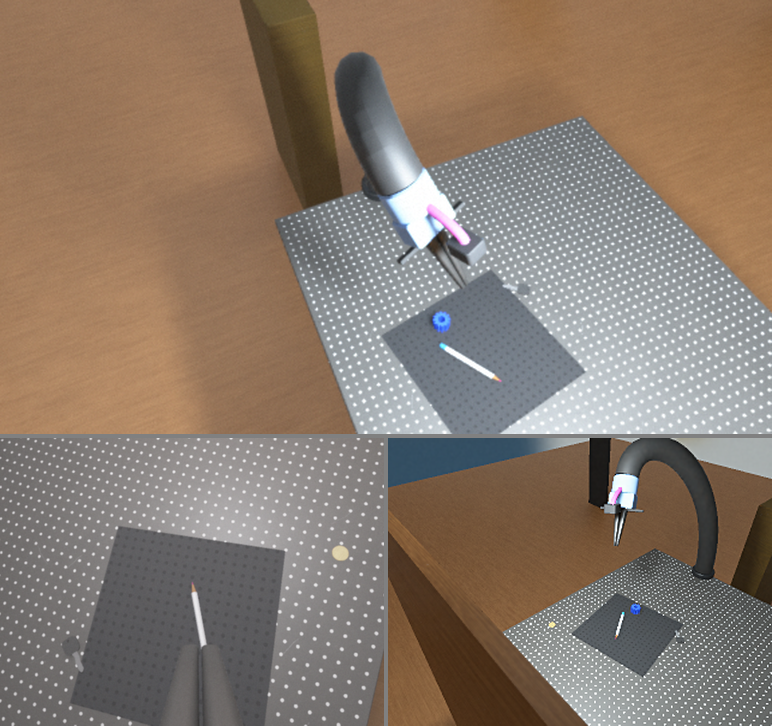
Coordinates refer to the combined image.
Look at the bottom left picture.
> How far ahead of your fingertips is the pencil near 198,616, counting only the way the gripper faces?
0.262 m
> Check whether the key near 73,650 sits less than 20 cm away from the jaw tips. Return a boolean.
false
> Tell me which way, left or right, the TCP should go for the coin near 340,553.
right
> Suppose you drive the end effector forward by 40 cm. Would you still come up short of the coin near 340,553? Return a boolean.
false
